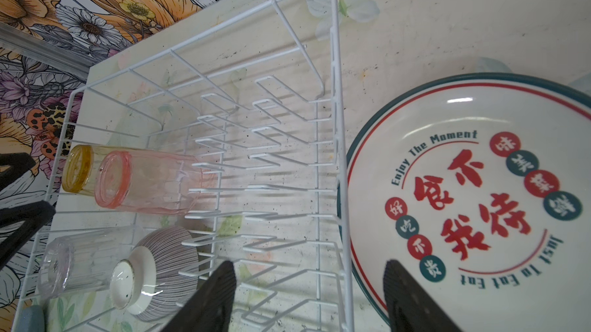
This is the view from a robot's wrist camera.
Moving straight along its axis, the tool tip reaches the level of the amber tumbler located at (78, 170) after 190 mm.
The pink tumbler located at (146, 180) sits 256 mm from the gripper's fingertips.
The amber tumbler located at (78, 170) lies to the gripper's left.
